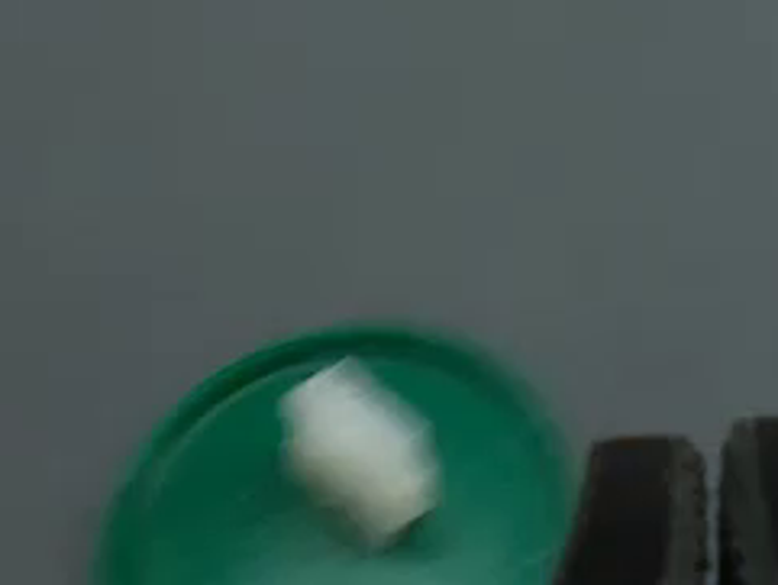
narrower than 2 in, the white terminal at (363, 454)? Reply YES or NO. YES
